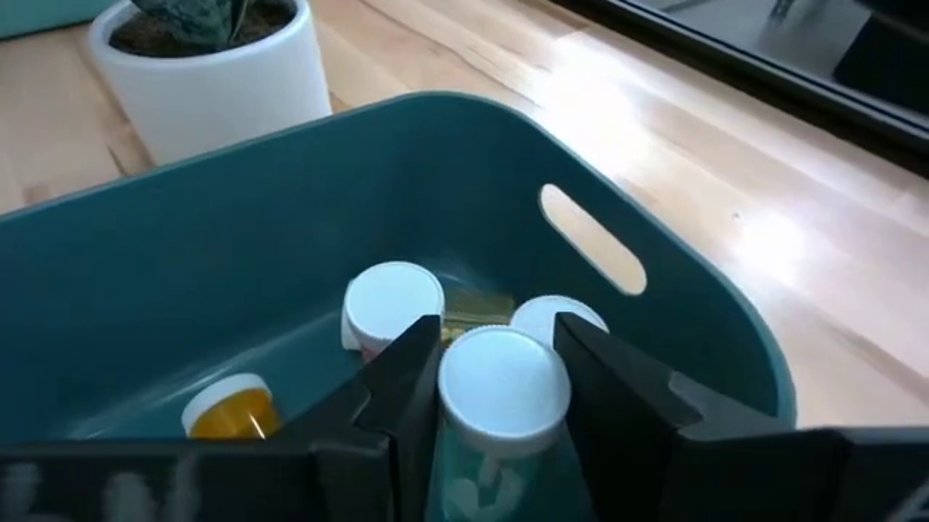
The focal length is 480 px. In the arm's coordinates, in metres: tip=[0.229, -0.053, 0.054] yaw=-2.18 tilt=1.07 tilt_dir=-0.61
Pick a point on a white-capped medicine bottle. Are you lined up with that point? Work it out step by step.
White-capped medicine bottle: pixel (502, 384)
Where the gripper would land if lowered straight down: (507, 338)
Gap right in the image ≈ -0.003 m
Gap up in the image ≈ -0.018 m
Image right, in the arm's axes = (cos(yaw), sin(yaw)) = (cos(-2.18), sin(-2.18)) = (-0.572, -0.820)
Image up, in the arm's axes = (-sin(yaw), cos(yaw)) = (0.820, -0.572)
Move = gap right · image right + gap up · image up = -0.003 · (-0.572, -0.820) + (-0.018) · (0.820, -0.572) = (-0.013, 0.013) m
Goal = tip + move = (0.229, -0.053) + (-0.013, 0.013) = (0.216, -0.040) m
Distance to move = √((-0.013)² + 0.013²) = 0.018 m
Lined up (within 0.02 m)? 0.018 < 0.02, so yes
